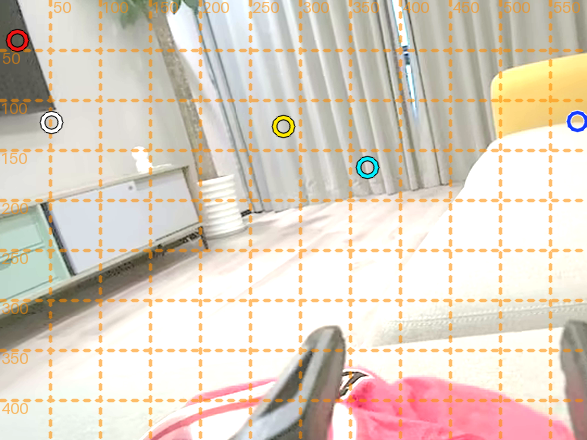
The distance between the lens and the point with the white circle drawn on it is 3.09 meters.
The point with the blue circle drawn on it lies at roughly 2.50 meters from the camera.
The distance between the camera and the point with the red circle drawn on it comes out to 2.91 meters.
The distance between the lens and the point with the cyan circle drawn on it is 3.97 meters.
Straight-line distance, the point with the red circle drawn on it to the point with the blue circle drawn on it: 2.62 meters.
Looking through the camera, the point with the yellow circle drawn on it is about 4.17 meters away.
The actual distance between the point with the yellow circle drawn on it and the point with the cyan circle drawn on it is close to 0.68 meters.
